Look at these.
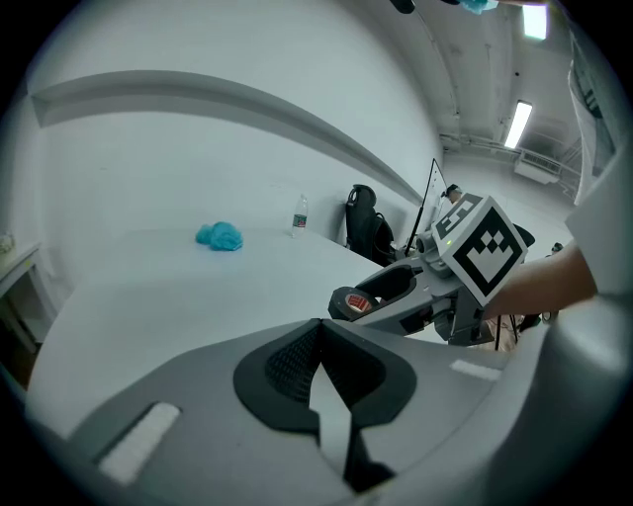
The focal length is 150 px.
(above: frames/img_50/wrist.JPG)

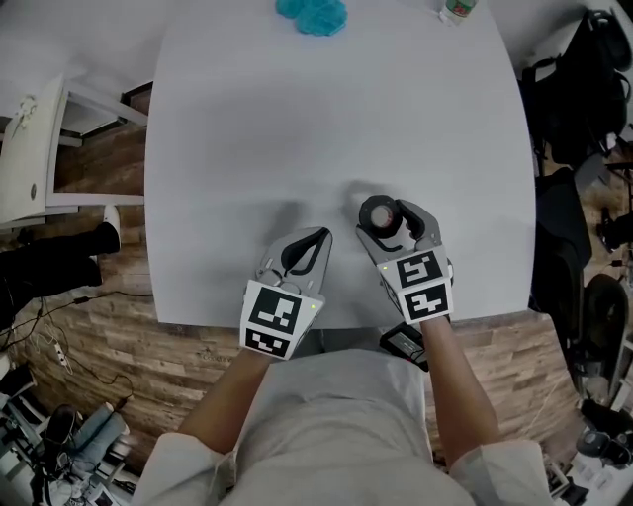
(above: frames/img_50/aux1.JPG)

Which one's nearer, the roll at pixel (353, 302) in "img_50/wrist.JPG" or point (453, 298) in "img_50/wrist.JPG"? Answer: Point (453, 298) in "img_50/wrist.JPG"
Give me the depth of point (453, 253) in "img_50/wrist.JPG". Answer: 0.086 m
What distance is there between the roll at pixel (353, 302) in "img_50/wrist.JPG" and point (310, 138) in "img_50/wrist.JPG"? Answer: 1.127 m
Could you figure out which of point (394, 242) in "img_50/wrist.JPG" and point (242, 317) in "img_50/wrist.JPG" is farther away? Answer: Point (394, 242) in "img_50/wrist.JPG"
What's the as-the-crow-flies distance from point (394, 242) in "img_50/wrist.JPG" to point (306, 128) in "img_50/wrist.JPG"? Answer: 1.111 m
